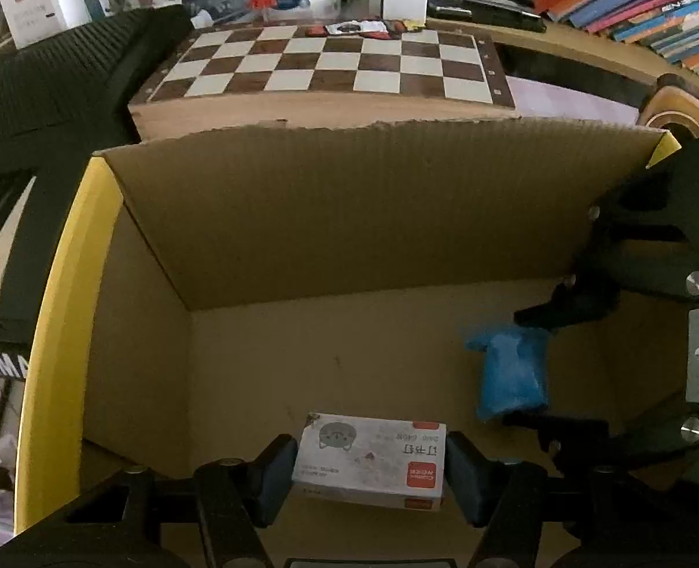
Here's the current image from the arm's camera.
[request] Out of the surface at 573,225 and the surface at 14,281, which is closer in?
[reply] The surface at 573,225.
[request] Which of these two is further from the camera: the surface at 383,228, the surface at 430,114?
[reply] The surface at 430,114.
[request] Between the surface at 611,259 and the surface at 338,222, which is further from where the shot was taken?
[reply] The surface at 338,222.
